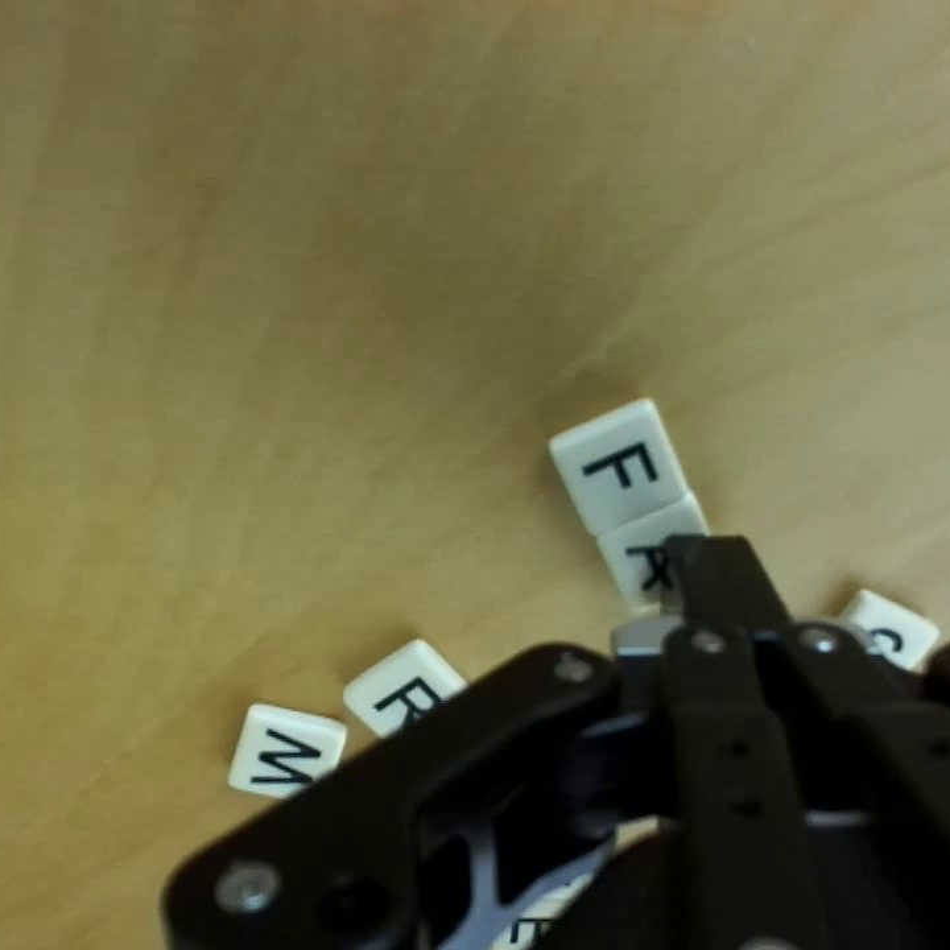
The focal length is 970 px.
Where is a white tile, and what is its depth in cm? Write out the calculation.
Location: (612, 453)
Edges: (567, 489), (670, 445)
Span in the image = √((670 - 567)² + (489 - 445)²) = 112 px
True span ≈ 1.8 cm
Depth = focal length · true span / span in the image = 970 · 1.8 / 112 = 15.6 cm
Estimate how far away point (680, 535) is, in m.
0.166
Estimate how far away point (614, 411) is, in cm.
15.9
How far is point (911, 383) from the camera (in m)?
0.162
